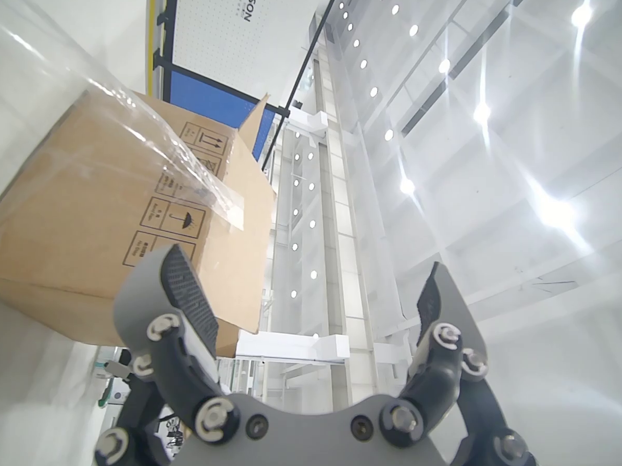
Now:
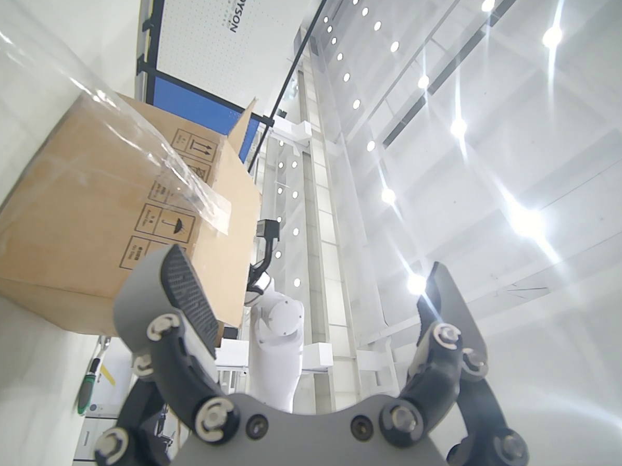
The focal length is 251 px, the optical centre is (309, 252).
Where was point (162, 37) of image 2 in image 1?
[177, 30]
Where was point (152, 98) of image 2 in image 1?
[169, 93]
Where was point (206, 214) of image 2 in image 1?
[218, 207]
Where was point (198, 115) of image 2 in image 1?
[214, 109]
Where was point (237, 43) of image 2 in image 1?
[252, 32]
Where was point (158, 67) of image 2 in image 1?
[174, 61]
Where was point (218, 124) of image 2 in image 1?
[230, 117]
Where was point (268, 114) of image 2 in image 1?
[283, 105]
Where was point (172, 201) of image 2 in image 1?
[181, 194]
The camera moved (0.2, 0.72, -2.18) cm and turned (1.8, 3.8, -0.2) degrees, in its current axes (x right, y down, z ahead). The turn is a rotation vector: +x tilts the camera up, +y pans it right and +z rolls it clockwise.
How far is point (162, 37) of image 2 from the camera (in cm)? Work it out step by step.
Same point in image 1: (177, 30)
Lens distortion: too large to triangulate
Estimated depth ≈ 175.8 cm
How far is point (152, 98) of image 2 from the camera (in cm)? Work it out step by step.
Same point in image 1: (169, 93)
Lens distortion: too large to triangulate
Estimated depth ≈ 210.7 cm
